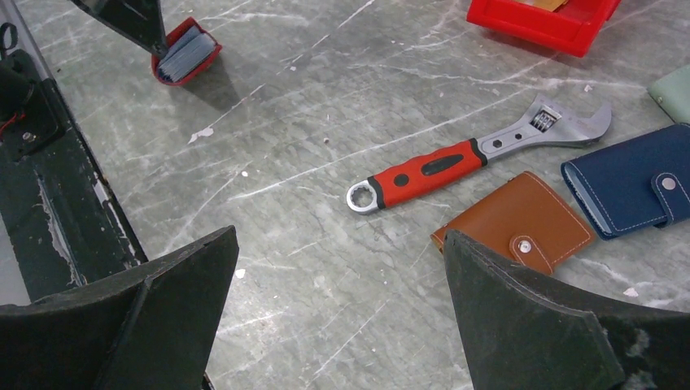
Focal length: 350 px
Query: Of the two sideways gaps around the card holder at 628,179, is the gap to the left border the smaller one?
Result: No.
Query: Would turning the camera left reduce the error in centring the adjustable metal wrench at 549,125?
Result: No.
Query: Would you agree or disagree that, from the camera's view, the adjustable metal wrench at 549,125 is not on the gripper's right?
Result: Disagree.
